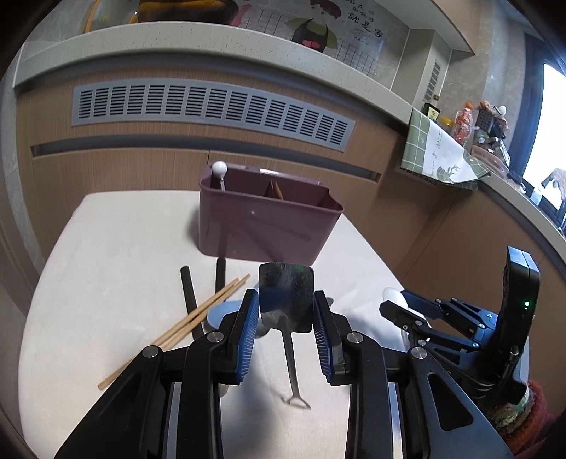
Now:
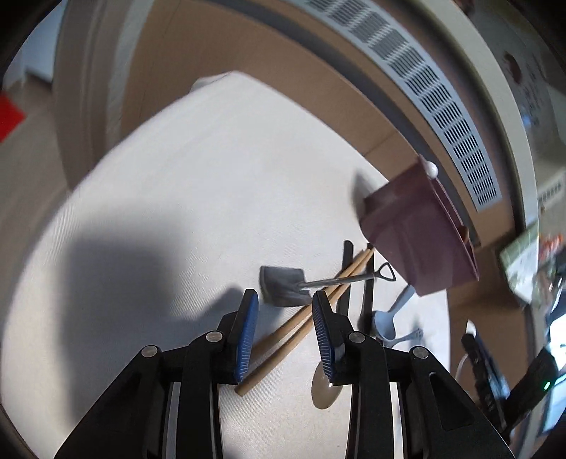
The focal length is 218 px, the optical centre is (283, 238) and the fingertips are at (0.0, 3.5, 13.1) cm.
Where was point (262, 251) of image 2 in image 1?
[115, 307]
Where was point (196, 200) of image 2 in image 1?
[77, 293]
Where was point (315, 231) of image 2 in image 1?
[153, 276]
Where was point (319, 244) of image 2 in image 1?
[158, 283]
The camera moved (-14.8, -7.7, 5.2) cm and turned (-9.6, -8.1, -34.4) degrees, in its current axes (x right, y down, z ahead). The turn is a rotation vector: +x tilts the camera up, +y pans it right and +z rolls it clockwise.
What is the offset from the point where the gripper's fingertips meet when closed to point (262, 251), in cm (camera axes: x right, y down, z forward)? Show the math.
Match in image 1: (115, 307)
Lens distortion: too large to triangulate
Estimated depth ≈ 15.9 cm
Right of the camera = (x - centre x) * depth / focal length = (262 - 283) * 15.9 / 218 = -1.5 cm
Down from the camera = (y - centre y) * depth / focal length = (251 - 238) * 15.9 / 218 = 0.9 cm
From the fingertips = (right, down, depth) - fingertips = (-1.5, 0.9, 15.9) - (0.0, 3.5, 13.1) = (-1.5, -2.6, 2.8) cm
Would the fingertips close on that exact spot? no
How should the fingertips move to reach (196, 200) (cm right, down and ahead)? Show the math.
Match in image 1: (77, 293)
Lens distortion: too large to triangulate
Estimated depth ≈ 14.4 cm
Right of the camera ≈ -6.2 cm
Down from the camera ≈ -2.7 cm
From the fingertips = (right, down, depth) - fingertips = (-6.2, -2.7, 14.4) - (0.0, 3.5, 13.1) = (-6.2, -6.2, 1.3) cm
Would the fingertips close on that exact spot? no
